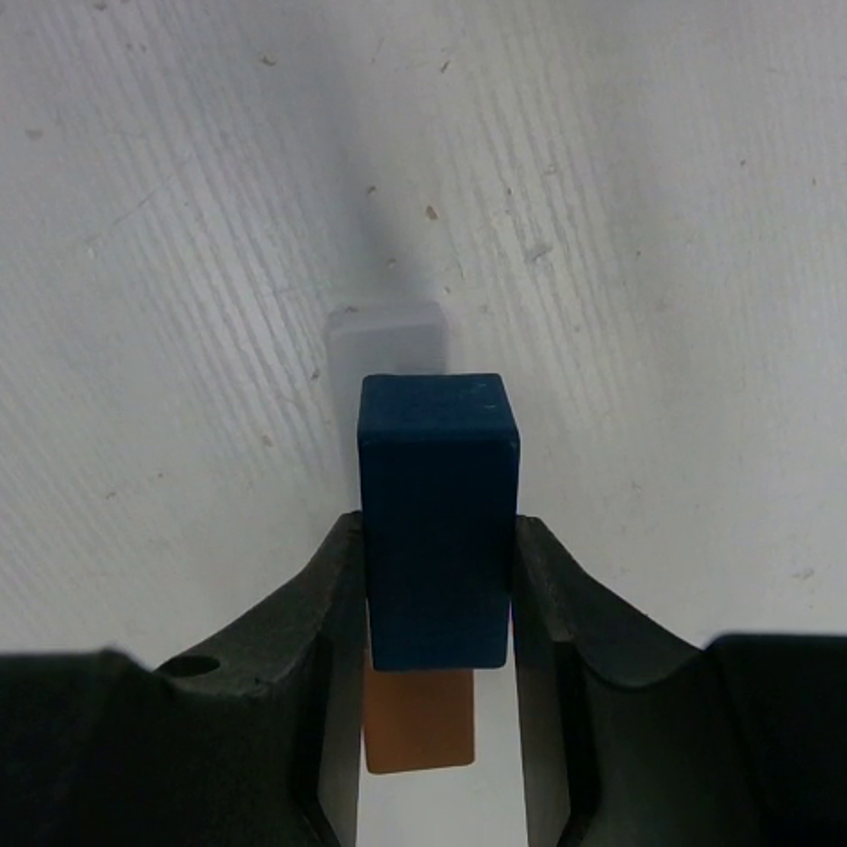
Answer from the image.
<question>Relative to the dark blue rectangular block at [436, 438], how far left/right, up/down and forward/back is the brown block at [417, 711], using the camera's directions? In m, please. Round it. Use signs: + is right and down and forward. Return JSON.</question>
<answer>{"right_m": 0.00, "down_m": 0.06, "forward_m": 0.03}</answer>
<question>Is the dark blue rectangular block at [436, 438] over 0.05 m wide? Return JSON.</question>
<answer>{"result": false}</answer>
